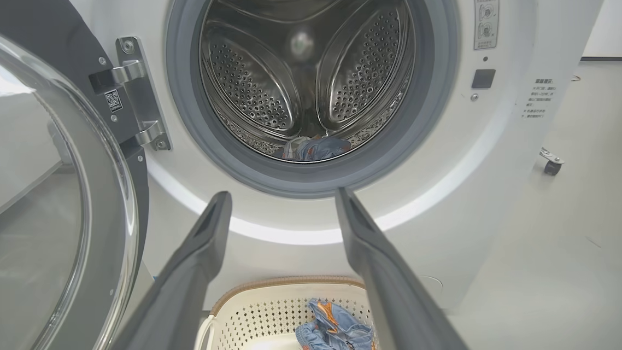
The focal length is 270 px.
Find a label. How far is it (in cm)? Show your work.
Pixel: (538, 100)
Opposite edges: (529, 119), (547, 79)
Size in the image = √((547 − 529)² + (119 − 79)²) = 44 px
Physical size ≈ 4.8 cm
Depth = focal length × physical size / size in the image = 270 × 4.8 / 44 = 29.5 cm
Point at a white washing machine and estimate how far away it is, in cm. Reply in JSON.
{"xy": [388, 62], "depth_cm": 64.6}
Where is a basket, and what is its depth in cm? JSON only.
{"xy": [252, 321], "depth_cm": 48.8}
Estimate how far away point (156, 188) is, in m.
0.391
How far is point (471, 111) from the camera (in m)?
0.338
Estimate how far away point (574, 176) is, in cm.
109.9
